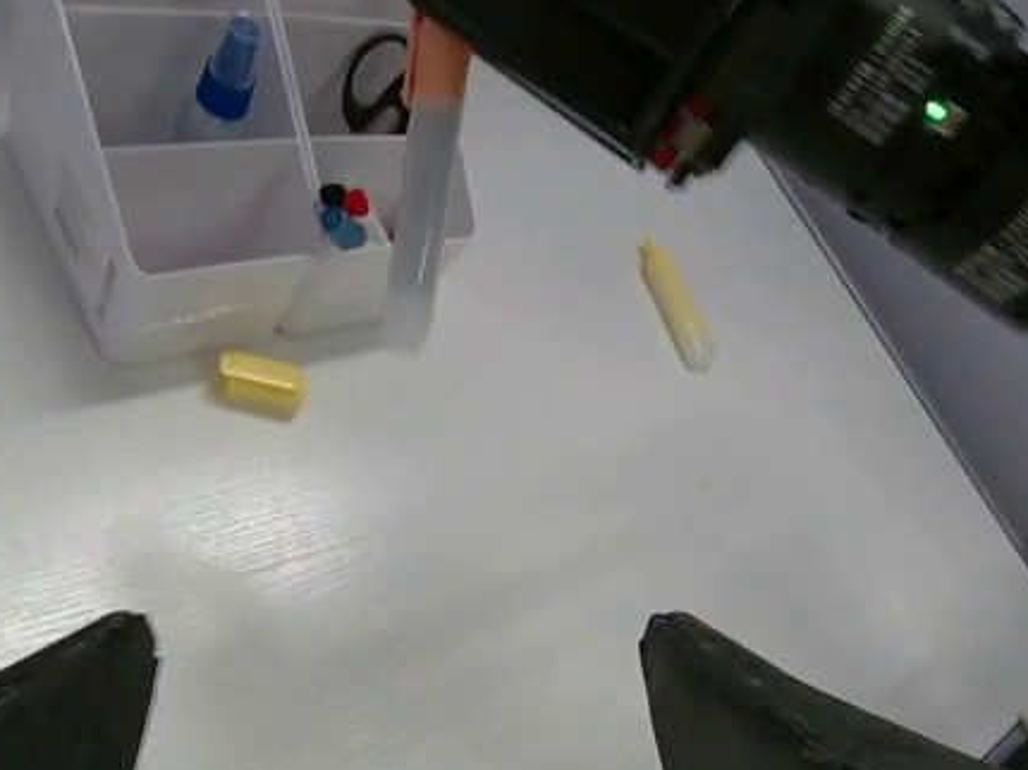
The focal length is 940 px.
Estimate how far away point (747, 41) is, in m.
0.228
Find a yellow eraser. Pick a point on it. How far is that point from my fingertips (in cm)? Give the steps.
Where the fingertips would meet: pixel (395, 629), depth ≈ 14.9 cm
Yellow eraser: pixel (252, 381), depth ≈ 44.2 cm
Forward = object depth - fingertip depth = 44.2 - 14.9 = 29.3 cm
Right of the fingertips ≈ -7.9 cm
Down from the fingertips ≈ -8.5 cm
Total distance = sqrt(forward^2 + right^2 + down^2) = sqrt(29.3^2 + (-7.9)^2 + (-8.5)^2) = 31.5 cm
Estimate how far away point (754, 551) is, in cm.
58.3
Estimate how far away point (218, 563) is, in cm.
41.4
